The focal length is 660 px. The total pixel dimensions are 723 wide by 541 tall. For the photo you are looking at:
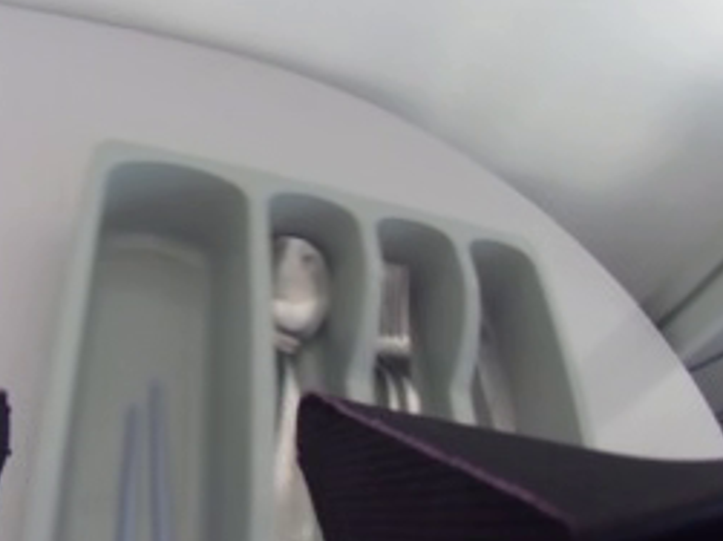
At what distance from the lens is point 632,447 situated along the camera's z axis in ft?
1.463

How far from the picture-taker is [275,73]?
0.528m

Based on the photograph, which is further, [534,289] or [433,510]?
[534,289]

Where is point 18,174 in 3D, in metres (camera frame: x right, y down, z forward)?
(-0.197, -0.057, 0.341)

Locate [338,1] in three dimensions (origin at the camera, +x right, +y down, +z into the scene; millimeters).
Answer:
(-10, -225, 523)

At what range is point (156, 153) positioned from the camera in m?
0.321

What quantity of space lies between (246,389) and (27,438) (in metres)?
0.100

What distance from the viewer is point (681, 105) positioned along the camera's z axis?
26.82 inches

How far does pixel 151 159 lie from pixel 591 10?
463 millimetres

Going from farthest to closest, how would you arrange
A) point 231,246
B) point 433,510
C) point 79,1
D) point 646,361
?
point 646,361
point 79,1
point 231,246
point 433,510

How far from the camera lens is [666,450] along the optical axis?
1.529ft

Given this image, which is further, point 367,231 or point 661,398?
point 661,398

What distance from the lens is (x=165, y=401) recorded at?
11.76 inches

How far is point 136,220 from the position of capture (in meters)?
0.336

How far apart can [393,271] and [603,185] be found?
477 millimetres

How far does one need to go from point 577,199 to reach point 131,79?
547mm

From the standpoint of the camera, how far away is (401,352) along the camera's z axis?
377 mm
